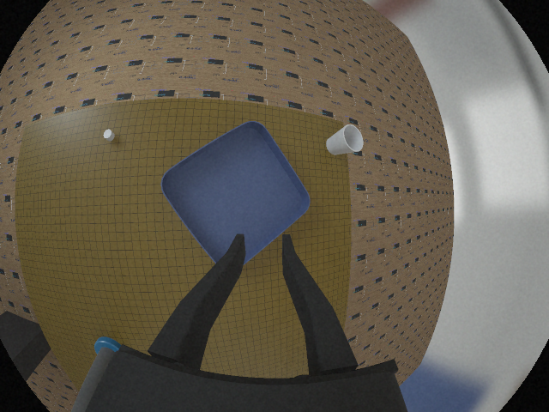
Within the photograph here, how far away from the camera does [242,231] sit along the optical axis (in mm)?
372

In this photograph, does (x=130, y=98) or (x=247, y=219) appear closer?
(x=247, y=219)

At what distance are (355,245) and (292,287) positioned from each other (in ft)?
4.994

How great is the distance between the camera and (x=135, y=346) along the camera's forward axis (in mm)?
265

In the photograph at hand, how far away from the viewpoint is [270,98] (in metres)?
1.175

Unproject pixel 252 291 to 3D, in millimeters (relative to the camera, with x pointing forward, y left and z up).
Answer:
(380, 47, -184)

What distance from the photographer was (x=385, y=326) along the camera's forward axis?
170.4cm

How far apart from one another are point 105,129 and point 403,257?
2.497m

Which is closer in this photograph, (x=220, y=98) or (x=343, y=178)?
(x=343, y=178)

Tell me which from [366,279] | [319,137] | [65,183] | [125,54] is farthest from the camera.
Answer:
[366,279]

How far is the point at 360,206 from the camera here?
1.468m

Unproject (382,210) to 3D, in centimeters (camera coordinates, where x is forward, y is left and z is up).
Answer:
(158.9, -101.4, -4.4)

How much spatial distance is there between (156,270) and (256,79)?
132.4 cm

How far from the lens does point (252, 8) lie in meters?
1.118

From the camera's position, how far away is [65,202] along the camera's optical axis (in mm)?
222

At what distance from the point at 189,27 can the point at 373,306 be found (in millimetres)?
3064

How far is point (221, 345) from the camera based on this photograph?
1.136ft

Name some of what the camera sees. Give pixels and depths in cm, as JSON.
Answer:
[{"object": "cap", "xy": [109, 135], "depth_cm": 25.2}, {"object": "tray", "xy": [236, 191], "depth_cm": 36.8}, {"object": "cup", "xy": [340, 142], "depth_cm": 40.3}]
